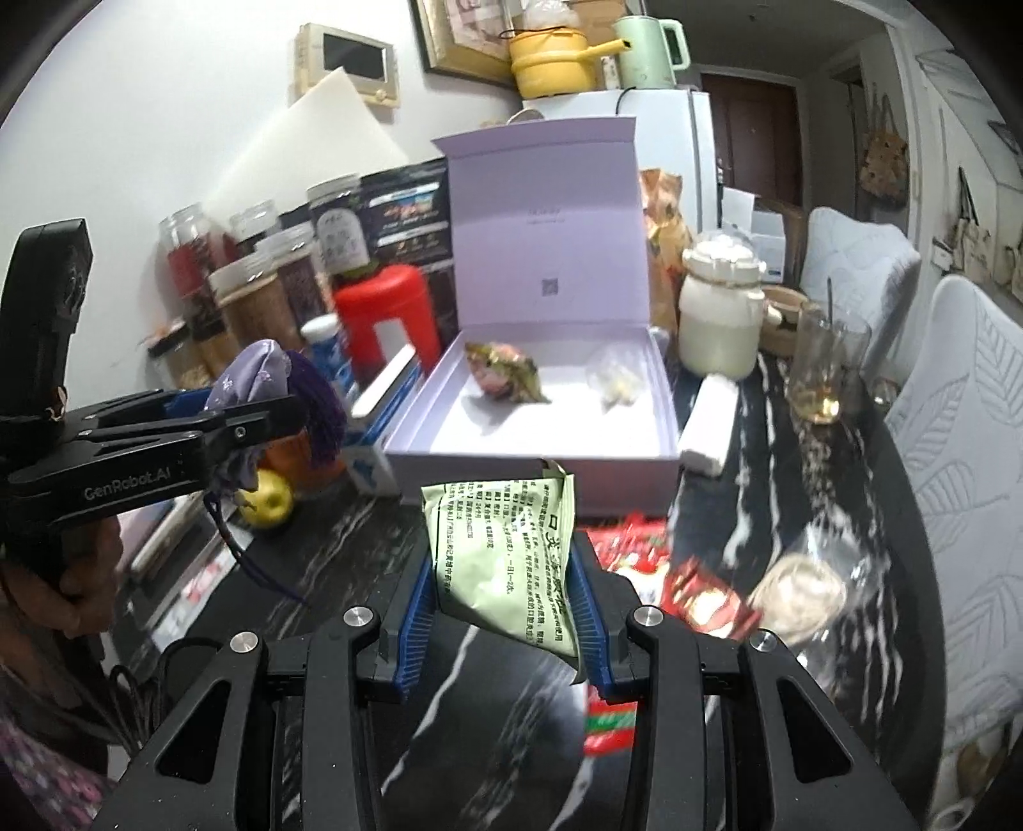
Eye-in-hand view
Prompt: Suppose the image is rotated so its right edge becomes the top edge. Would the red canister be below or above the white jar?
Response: below

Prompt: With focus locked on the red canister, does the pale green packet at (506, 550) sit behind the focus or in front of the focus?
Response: in front of the focus

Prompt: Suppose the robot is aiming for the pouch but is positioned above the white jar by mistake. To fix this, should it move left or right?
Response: left

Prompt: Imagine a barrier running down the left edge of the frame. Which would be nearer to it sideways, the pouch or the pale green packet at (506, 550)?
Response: the pouch

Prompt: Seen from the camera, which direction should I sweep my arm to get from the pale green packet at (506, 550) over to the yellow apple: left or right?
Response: left

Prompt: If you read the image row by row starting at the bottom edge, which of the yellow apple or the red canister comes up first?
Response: the yellow apple

